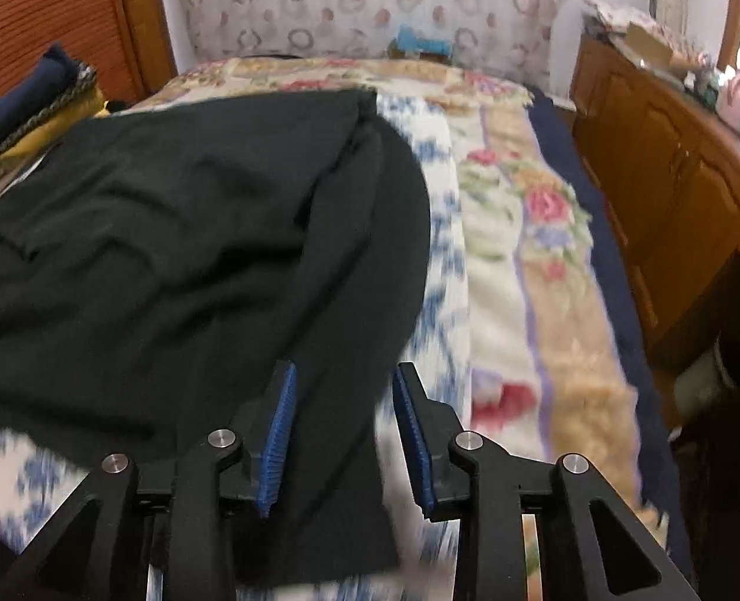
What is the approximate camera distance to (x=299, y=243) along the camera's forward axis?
0.657 feet

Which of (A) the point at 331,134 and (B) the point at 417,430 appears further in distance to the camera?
(A) the point at 331,134

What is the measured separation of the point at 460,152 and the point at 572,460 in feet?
2.763

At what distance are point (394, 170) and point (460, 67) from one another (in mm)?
1923

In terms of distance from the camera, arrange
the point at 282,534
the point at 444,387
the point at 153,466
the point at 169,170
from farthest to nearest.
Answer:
1. the point at 169,170
2. the point at 444,387
3. the point at 282,534
4. the point at 153,466

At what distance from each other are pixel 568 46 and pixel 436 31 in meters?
0.779

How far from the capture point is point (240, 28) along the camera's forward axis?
5.280 feet

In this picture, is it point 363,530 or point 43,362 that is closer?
point 363,530

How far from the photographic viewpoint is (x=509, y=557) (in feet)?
0.156

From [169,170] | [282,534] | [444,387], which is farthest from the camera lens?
[169,170]

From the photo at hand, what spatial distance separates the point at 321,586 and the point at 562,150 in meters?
1.081

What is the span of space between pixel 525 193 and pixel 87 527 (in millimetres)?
812

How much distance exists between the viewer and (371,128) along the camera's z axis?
0.877 ft

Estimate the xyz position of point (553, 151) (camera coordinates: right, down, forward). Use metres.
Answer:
(0.516, -0.399, 0.844)

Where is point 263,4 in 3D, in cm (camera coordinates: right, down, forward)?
(-57.9, -169.0, 148.8)

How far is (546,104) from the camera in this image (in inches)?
42.39

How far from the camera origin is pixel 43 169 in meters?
0.278

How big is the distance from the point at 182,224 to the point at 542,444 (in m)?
0.452

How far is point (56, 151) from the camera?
0.302 m

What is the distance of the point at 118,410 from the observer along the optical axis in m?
0.142

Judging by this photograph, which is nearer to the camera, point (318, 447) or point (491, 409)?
point (318, 447)

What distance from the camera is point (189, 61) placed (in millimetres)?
1786

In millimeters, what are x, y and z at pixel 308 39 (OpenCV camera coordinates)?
(-332, -1503, 1667)
